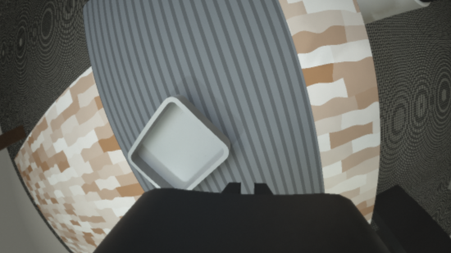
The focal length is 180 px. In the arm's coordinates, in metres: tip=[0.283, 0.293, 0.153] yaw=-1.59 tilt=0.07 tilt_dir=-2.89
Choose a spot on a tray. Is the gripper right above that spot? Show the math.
Tray: pixel (178, 146)
Going straight down, the gripper lands at: (247, 140)
Offset right in the image ≈ -0.082 m
Offset up in the image ≈ -0.009 m
Image right, in the arm's axes = (cos(yaw), sin(yaw)) = (cos(-1.59), sin(-1.59)) = (-0.019, -1.000)
Image up, in the arm's axes = (-sin(yaw), cos(yaw)) = (1.000, -0.019)
Move = offset right × image right + offset up × image up = -0.082 × (-0.019, -1.000) + (-0.009) × (1.000, -0.019) = (-0.007, 0.082) m
Target = tip + move = (0.283, 0.293) + (-0.007, 0.082) = (0.276, 0.375) m
Length of the move = √((-0.007)² + 0.082²) = 0.082 m
Lined up (within 0.02 m)? 0.082 ≥ 0.02, so no
